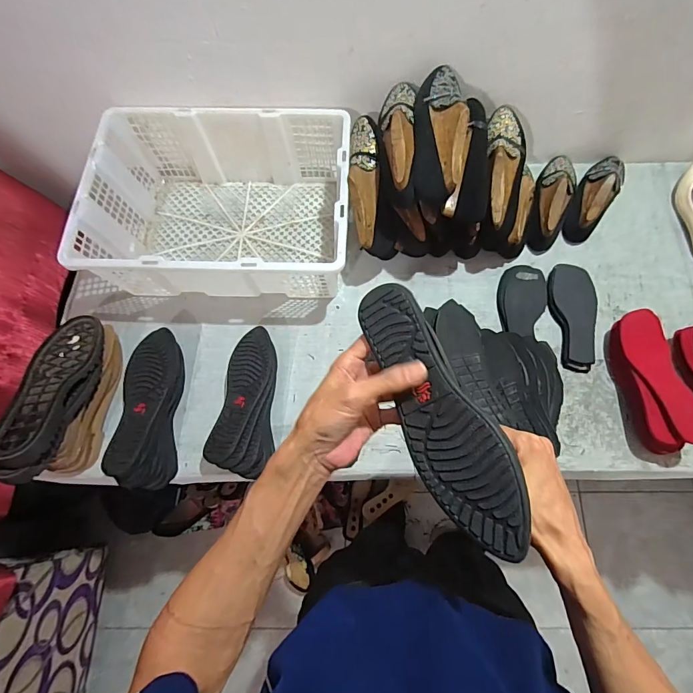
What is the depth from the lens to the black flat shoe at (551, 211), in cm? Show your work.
Edge pixels: (566, 157), (531, 251)
Actual span across the view ≈ 21.3 cm
Span in pixels = sqrt((566 - 531)^2 + (251 - 157)^2) = 100 px
Focal length ≈ 400 px
Depth = focal length * actual span / span in pixels = 400 * 21.3 / 100 = 85.2 cm
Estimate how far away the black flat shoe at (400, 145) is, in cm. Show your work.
Edge pixels: (401, 82), (397, 205)
Actual span across the view ≈ 21.2 cm
Span in pixels = sqrt((401 - 397)^2 + (205 - 82)^2) = 123 px
Depth = focal length * actual span / span in pixels = 400 * 21.2 / 123 = 68.9 cm
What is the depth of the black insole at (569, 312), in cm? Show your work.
Edge pixels: (570, 264), (576, 372)
Actual span across the view ≈ 21.1 cm
Span in pixels = sqrt((576 - 570)^2 + (372 - 264)^2) = 108 px
Depth = focal length * actual span / span in pixels = 400 * 21.1 / 108 = 78.1 cm
